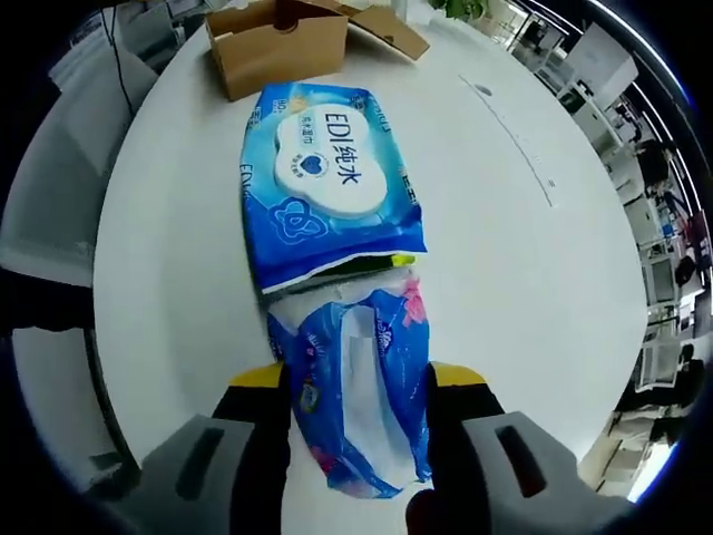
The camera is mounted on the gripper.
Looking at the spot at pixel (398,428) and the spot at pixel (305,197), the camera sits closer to the spot at pixel (398,428).
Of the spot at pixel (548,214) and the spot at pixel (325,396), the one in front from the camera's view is the spot at pixel (325,396).
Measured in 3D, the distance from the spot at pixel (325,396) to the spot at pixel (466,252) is 162 mm.
